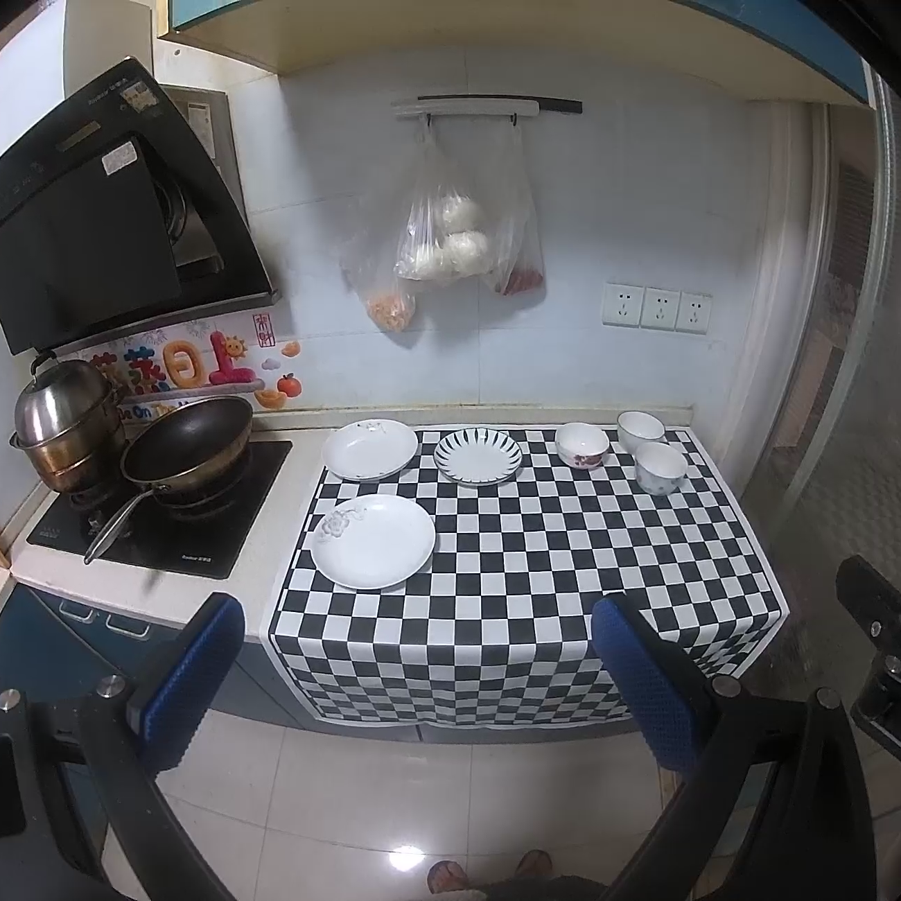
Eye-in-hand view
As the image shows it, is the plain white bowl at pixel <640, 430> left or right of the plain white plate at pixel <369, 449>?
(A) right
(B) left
A
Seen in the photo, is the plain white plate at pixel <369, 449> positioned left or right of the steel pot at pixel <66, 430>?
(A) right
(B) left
A
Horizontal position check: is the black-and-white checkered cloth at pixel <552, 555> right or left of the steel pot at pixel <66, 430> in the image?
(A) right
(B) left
A
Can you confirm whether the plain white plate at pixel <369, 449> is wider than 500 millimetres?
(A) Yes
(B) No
B
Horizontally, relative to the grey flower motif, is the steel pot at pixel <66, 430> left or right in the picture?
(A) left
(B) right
A
